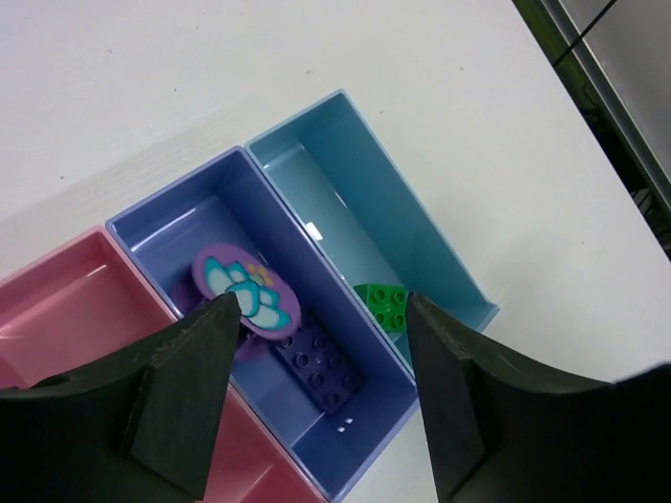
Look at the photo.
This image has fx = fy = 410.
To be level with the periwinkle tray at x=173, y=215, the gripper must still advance 9.2 centimeters.
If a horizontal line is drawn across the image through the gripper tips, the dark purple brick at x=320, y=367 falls below it.
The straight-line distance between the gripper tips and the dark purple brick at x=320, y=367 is 13.0 centimeters.
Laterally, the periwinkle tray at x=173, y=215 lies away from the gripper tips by 9.1 centimeters left.
